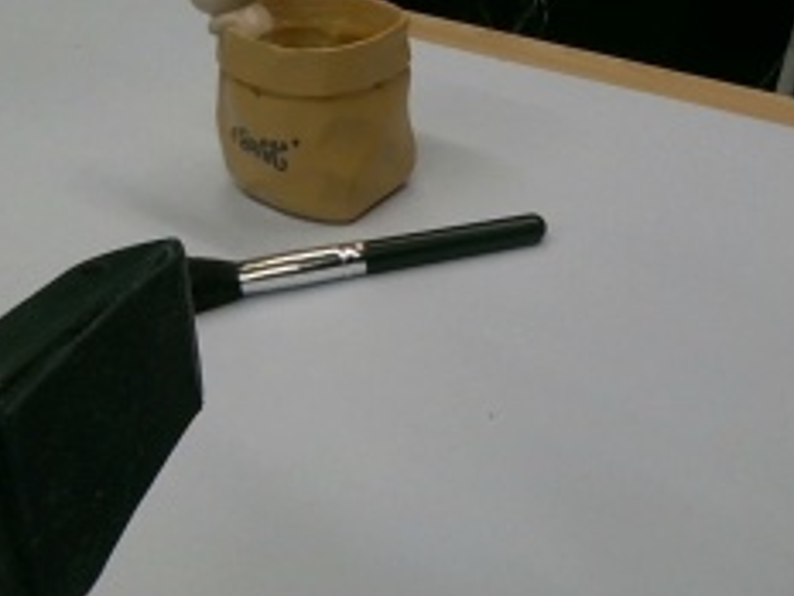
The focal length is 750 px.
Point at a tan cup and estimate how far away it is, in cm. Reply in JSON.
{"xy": [319, 149], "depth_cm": 28.9}
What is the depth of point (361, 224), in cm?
31.2
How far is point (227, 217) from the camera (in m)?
0.315
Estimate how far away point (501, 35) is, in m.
0.570
